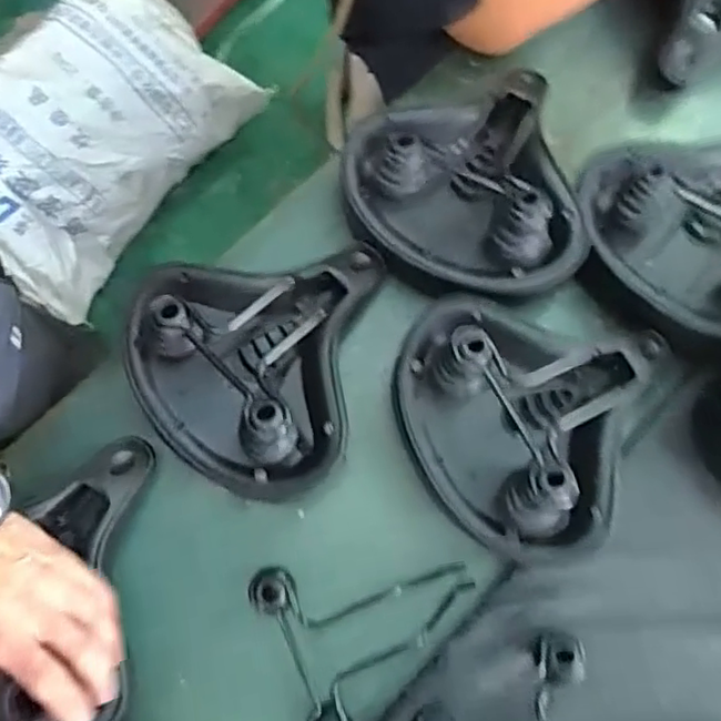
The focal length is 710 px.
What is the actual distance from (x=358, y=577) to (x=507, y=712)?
0.524 ft

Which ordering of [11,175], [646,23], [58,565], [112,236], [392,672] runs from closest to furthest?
[58,565] < [392,672] < [646,23] < [11,175] < [112,236]

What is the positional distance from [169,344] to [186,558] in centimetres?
20.5

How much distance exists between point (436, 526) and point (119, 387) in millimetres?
328

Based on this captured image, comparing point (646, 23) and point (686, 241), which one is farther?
point (646, 23)

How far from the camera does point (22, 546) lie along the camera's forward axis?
0.463m

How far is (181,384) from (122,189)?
2.859 feet

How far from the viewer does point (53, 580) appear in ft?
1.498

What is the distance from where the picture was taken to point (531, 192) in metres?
0.616

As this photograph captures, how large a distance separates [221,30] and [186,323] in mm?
1324

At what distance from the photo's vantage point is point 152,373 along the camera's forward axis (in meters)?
0.631

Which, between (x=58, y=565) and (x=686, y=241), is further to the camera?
(x=686, y=241)

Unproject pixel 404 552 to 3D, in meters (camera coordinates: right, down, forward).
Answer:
(0.038, 0.171, 0.644)

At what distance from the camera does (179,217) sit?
147.2 cm

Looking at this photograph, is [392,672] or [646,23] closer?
[392,672]

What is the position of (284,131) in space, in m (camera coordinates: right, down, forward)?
(-0.170, -0.509, 1.537)

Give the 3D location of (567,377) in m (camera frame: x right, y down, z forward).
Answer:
(0.187, 0.015, 0.657)

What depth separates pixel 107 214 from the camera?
4.460 feet

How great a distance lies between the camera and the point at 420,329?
65.1cm

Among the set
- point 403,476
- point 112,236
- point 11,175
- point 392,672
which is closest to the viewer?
point 392,672

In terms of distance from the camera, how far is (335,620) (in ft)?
2.023

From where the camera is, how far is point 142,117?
1360mm

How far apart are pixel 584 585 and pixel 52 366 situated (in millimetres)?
586
